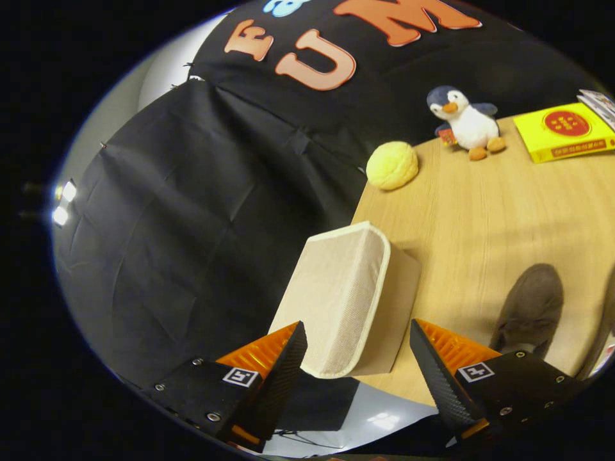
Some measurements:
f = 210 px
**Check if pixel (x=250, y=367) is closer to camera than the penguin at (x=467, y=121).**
yep

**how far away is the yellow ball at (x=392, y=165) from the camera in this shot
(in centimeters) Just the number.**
54.7

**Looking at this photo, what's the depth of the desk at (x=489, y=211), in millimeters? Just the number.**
300

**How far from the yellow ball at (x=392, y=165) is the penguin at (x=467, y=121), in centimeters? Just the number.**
26.7

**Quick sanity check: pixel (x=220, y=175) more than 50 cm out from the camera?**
yep

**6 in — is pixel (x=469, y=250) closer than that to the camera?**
nope

